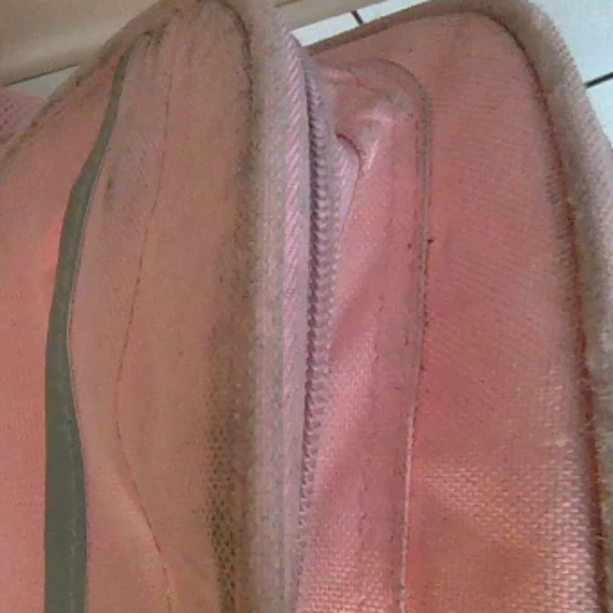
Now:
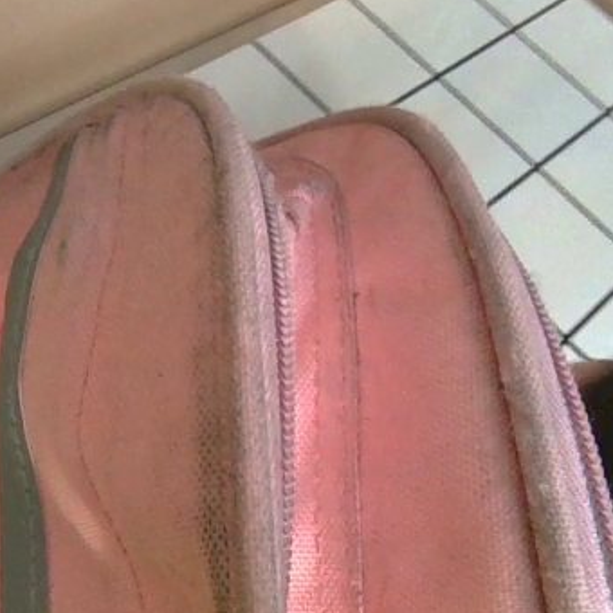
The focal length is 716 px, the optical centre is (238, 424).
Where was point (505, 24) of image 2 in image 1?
out of view
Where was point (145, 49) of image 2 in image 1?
out of view
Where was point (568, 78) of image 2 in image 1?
out of view
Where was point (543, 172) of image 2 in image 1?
out of view
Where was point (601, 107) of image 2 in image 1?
out of view
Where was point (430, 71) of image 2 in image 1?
out of view
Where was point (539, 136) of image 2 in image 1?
out of view
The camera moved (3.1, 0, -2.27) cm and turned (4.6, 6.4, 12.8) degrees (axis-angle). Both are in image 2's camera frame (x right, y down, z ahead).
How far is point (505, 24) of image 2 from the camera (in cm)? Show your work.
Same point in image 1: out of view, so can't triangulate
Depth: about 56.8 cm
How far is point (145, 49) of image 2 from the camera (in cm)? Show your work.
Same point in image 1: out of view, so can't triangulate
Depth: about 47.3 cm
